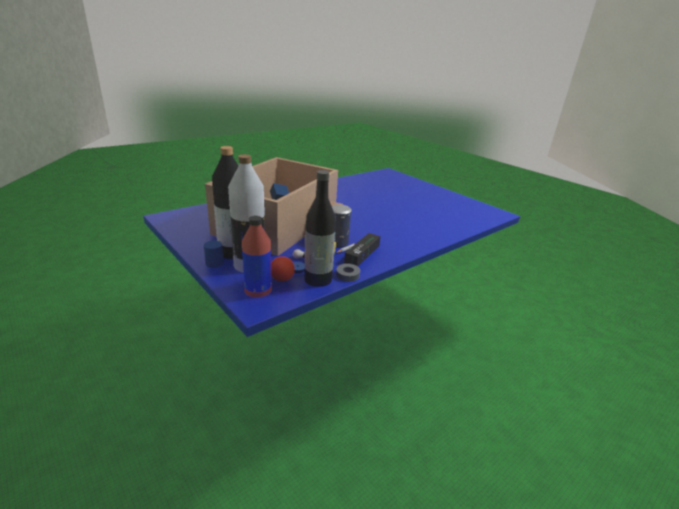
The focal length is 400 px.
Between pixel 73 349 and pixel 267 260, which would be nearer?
pixel 267 260

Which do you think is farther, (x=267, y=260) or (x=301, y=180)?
(x=301, y=180)

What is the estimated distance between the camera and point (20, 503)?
124.0 centimetres

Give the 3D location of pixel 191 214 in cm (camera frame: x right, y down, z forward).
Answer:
(-52.4, -14.3, 141.9)

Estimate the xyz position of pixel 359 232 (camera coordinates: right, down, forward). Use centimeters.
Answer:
(6.8, -7.4, 137.4)

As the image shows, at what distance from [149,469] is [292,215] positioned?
997 mm

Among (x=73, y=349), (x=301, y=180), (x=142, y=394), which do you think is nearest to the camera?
(x=301, y=180)

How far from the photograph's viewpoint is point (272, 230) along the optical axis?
116.3 centimetres

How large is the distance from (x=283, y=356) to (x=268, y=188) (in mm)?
815

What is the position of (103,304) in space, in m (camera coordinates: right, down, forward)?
(-1.256, 0.264, 2.133)

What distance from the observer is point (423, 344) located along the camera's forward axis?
2013 millimetres

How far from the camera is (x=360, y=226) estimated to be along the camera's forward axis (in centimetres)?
141.7

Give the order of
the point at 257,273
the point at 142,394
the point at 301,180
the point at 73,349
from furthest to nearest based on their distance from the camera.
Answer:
the point at 73,349, the point at 142,394, the point at 301,180, the point at 257,273

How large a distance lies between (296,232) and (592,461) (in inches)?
54.65

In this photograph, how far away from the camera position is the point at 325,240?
1000mm

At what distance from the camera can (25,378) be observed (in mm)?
1664

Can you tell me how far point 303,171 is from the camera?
1.472m

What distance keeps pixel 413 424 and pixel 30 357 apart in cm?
168.1

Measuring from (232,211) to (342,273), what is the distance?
0.331 meters

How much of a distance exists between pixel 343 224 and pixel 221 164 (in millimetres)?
394

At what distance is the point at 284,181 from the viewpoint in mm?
1527

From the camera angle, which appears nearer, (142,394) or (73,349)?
(142,394)

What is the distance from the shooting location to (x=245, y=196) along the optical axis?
996mm
